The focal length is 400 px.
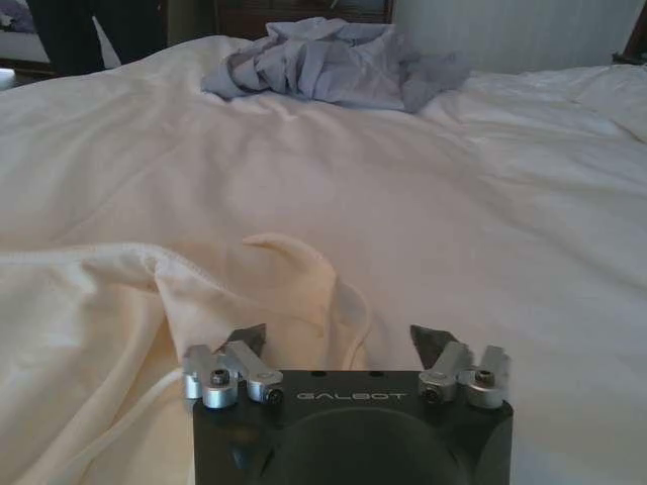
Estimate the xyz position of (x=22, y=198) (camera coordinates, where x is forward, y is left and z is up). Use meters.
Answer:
(0.353, 0.266, 0.042)

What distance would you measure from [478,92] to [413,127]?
0.412 m

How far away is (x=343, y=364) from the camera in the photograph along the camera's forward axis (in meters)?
0.209

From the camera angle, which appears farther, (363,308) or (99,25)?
(99,25)

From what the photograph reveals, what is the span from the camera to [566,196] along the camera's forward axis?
15.87 inches

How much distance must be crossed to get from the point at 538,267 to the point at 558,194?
0.149 m

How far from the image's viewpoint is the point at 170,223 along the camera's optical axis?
1.115 feet

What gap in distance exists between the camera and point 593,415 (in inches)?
7.83

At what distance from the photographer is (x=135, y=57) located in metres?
1.160

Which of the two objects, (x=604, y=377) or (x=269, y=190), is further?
(x=269, y=190)

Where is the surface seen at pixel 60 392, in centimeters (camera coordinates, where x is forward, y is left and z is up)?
(17.7, 11.7, -6.7)

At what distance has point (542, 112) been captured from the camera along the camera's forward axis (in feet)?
2.408

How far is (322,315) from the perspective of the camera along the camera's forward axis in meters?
0.237

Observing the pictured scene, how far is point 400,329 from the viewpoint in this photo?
9.75 inches

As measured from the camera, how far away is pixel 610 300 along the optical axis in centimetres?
27.2

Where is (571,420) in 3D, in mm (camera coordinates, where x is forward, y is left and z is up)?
(197, -127, -88)

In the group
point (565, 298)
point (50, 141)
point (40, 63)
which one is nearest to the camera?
point (565, 298)

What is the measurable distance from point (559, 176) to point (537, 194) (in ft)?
0.208

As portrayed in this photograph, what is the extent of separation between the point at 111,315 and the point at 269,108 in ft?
1.667

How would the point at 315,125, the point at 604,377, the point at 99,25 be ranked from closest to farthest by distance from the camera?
1. the point at 604,377
2. the point at 315,125
3. the point at 99,25

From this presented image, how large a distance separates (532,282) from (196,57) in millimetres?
1015

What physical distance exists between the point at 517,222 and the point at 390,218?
116 mm

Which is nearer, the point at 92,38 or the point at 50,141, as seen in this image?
the point at 50,141
